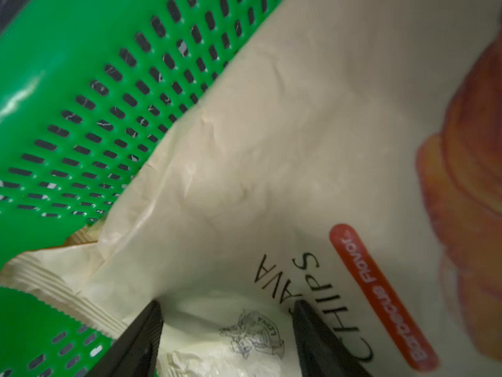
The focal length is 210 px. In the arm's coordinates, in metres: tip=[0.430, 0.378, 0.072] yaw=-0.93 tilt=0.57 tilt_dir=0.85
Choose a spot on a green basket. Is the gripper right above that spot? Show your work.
Green basket: at (60, 114)
Where the gripper would land: (229, 311)
Offset right in the picture ≈ -0.060 m
Offset up in the picture ≈ 0.076 m
Picture right, in the arm's axes = (cos(yaw), sin(yaw)) = (cos(-0.93), sin(-0.93)) = (0.598, -0.802)
Picture up, in the arm's axes = (-sin(yaw), cos(yaw)) = (0.802, 0.598)
Move = offset right × picture right + offset up × picture up = -0.060 × (0.598, -0.802) + 0.076 × (0.802, 0.598) = (0.025, 0.094) m
Target = tip + move = (0.430, 0.378) + (0.025, 0.094) = (0.455, 0.472) m
Distance to move = √(0.025² + 0.094²) = 0.097 m
Lined up (within 0.02 m)? 0.097 ≥ 0.02, so no
